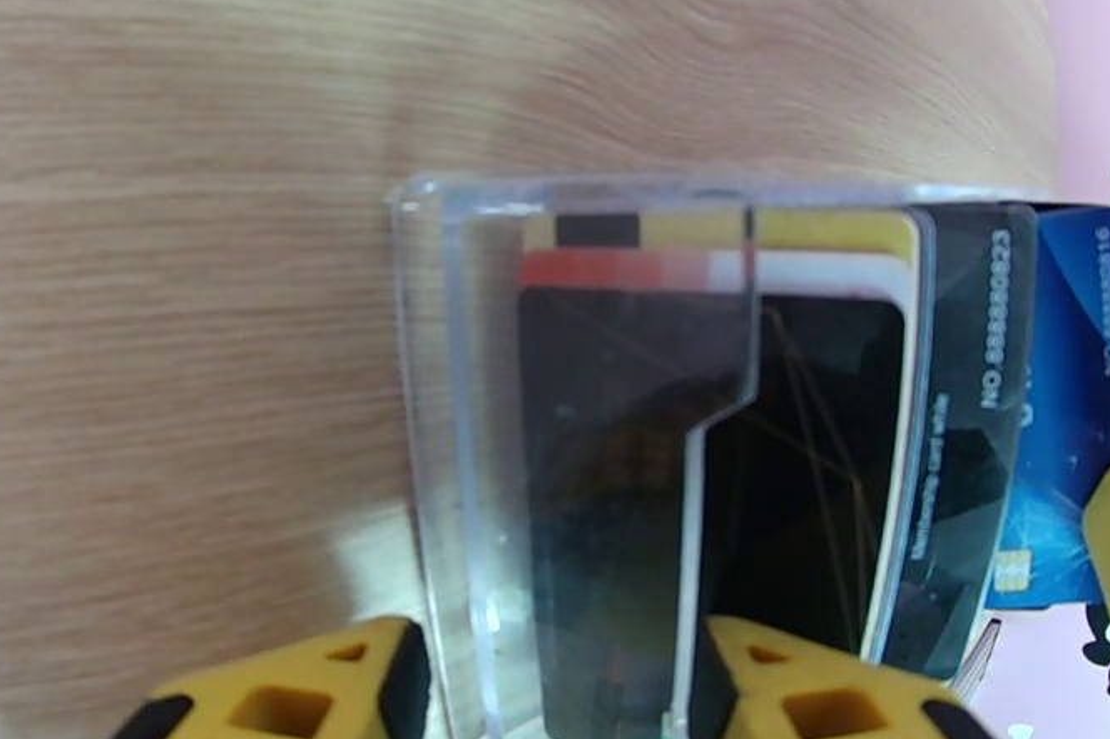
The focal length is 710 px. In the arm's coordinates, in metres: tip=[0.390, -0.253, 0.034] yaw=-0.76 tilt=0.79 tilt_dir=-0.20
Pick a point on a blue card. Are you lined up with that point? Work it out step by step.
Blue card: pixel (1067, 363)
Going straight down, the gripper lands at: (507, 613)
Offset right in the image ≈ 0.086 m
Offset up in the image ≈ 0.036 m
Image right, in the arm's axes = (cos(yaw), sin(yaw)) = (cos(-0.76), sin(-0.76)) = (0.725, -0.689)
Image up, in the arm's axes = (-sin(yaw), cos(yaw)) = (0.689, 0.725)
Move = offset right × image right + offset up × image up = 0.086 × (0.725, -0.689) + 0.036 × (0.689, 0.725) = (0.087, -0.033) m
Target = tip + move = (0.390, -0.253) + (0.087, -0.033) = (0.477, -0.286) m
Distance to move = √(0.087² + (-0.033)²) = 0.093 m
Lined up (within 0.02 m)? 0.093 ≥ 0.02, so no
